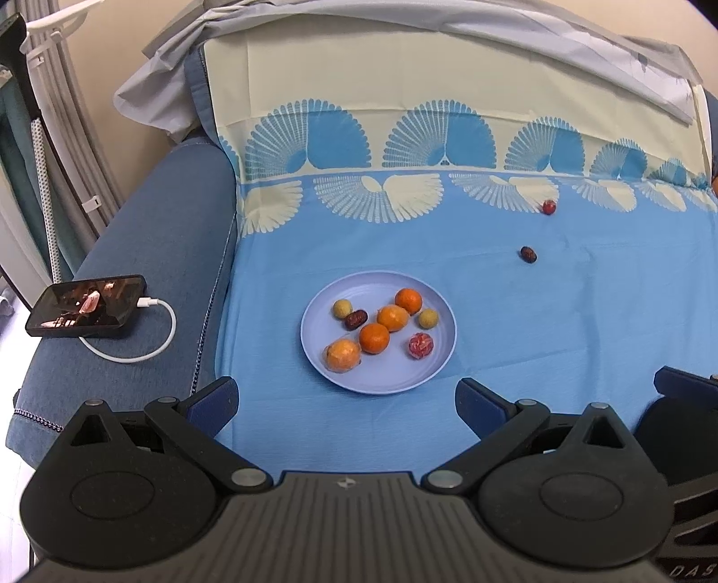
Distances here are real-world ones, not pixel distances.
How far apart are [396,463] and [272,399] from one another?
0.534ft

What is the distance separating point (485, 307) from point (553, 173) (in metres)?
0.54

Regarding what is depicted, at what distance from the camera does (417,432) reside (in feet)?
1.12

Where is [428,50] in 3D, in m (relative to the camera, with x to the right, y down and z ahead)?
(0.164, -0.520, 0.539)

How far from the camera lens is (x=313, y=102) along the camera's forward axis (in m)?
0.59

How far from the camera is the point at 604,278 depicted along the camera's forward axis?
466 mm

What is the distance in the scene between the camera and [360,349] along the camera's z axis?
398mm

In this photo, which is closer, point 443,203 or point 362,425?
point 362,425

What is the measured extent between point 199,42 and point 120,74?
35.1 cm

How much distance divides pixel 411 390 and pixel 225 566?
0.36 metres

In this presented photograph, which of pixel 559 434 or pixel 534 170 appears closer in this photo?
pixel 559 434

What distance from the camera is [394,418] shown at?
1.167 feet

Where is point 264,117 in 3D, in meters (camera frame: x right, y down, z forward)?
(-0.171, -0.365, 0.583)

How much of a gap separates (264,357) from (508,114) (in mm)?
724

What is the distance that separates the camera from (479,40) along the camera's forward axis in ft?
1.70

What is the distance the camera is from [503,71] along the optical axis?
0.56 metres

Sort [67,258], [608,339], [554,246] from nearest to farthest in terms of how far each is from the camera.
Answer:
[608,339] → [554,246] → [67,258]

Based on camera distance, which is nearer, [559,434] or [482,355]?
[559,434]

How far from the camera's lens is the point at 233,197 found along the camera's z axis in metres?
0.60

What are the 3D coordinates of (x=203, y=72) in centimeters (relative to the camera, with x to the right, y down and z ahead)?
(-30.6, -47.3, 52.7)

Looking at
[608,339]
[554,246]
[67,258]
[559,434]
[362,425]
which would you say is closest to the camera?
[559,434]

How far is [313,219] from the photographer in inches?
24.85

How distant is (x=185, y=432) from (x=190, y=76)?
73.6cm
